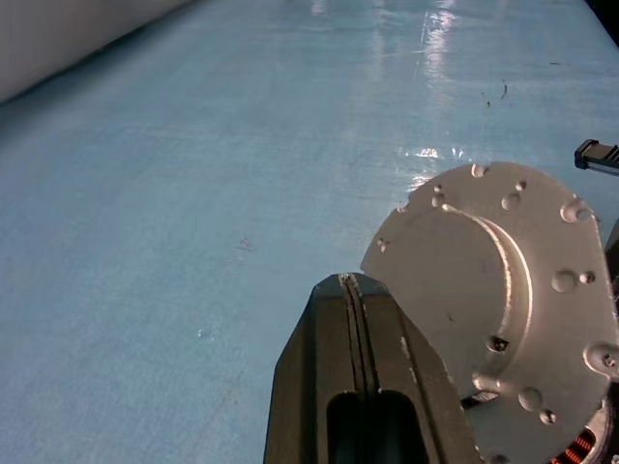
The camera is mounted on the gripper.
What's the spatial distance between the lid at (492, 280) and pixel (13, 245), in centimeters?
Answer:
31.0 centimeters
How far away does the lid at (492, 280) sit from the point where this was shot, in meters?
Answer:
0.096 meters
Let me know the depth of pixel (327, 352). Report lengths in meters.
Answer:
0.068 meters
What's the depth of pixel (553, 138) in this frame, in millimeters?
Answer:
293 millimeters
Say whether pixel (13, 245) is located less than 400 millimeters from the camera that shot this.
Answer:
yes
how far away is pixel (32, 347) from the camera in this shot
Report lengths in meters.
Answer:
0.213 meters
